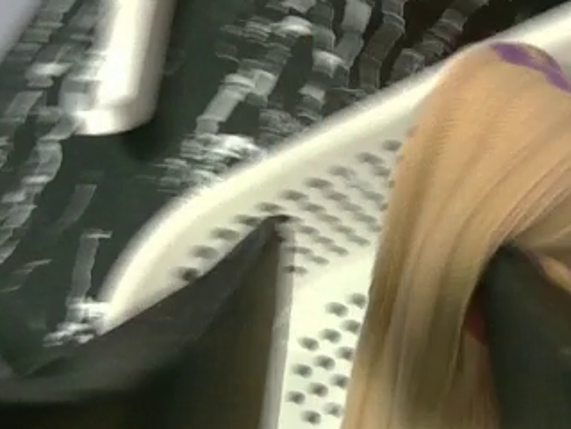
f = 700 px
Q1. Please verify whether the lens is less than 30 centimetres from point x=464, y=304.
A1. yes

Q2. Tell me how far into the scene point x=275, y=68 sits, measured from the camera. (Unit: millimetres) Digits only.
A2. 402

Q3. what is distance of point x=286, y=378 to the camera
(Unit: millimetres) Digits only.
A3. 336

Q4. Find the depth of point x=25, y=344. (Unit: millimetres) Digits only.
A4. 438

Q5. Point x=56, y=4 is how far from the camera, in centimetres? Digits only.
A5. 52.9

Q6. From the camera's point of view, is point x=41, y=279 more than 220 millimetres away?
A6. yes

